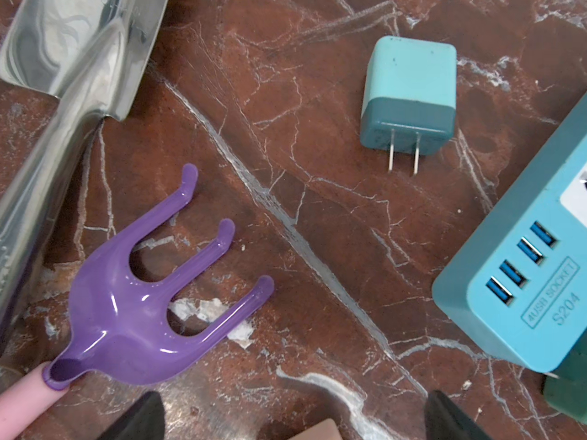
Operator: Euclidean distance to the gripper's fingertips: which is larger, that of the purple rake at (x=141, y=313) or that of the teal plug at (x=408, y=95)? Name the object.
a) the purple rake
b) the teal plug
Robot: b
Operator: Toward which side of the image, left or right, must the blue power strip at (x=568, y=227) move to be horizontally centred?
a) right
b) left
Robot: b
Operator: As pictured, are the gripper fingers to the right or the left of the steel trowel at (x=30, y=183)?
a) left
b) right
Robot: b
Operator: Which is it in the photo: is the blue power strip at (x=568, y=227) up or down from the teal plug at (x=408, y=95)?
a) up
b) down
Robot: b
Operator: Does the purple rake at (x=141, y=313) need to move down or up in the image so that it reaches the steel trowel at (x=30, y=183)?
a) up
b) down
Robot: a
